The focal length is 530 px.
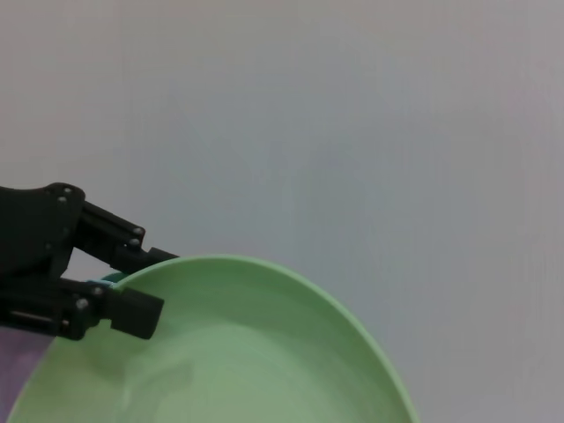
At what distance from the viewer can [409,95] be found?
427 mm

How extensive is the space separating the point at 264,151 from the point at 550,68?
240 millimetres

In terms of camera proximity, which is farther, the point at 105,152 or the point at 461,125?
the point at 105,152

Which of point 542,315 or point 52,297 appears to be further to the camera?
point 542,315

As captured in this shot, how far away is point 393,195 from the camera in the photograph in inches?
17.50

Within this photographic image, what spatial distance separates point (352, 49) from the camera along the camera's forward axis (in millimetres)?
439

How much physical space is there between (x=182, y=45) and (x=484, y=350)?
37.8cm

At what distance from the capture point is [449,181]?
0.423 metres

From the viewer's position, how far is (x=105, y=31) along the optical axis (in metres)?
0.539

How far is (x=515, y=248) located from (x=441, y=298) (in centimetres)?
7.0

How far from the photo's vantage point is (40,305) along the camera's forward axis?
22.2 cm

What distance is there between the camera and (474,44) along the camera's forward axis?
397mm

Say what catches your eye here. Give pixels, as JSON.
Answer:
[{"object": "plate", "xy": [221, 353]}]

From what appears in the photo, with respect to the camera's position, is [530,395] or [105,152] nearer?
[530,395]

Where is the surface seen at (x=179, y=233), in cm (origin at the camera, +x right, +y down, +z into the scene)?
(-11.3, 2.1, 55.7)

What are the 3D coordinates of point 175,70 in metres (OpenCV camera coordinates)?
(-0.109, -0.138, 0.521)

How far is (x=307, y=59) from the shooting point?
45.9 cm

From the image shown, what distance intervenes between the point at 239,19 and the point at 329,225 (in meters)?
0.199
